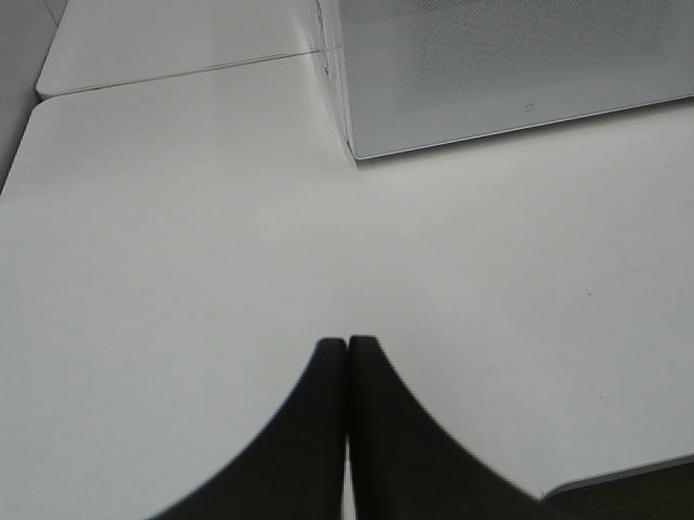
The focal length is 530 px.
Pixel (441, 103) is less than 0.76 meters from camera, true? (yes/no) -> yes
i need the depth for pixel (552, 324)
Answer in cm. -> 40.1
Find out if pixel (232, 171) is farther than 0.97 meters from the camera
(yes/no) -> no
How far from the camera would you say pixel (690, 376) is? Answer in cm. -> 36.6
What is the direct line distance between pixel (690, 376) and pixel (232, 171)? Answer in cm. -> 42.8
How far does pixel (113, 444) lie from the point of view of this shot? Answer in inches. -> 14.7
